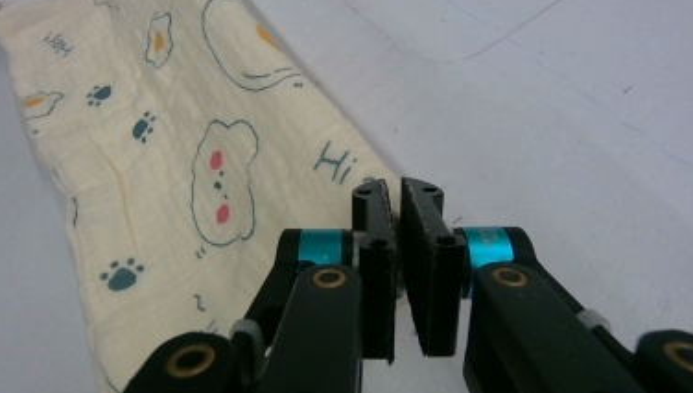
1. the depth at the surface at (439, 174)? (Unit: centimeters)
16.1
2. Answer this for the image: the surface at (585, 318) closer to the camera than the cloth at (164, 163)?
Yes
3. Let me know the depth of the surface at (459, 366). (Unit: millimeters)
129
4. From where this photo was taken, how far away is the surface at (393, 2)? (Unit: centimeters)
20.9
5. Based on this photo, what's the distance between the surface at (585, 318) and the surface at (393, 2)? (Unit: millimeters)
190
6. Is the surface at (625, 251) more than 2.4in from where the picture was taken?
Yes
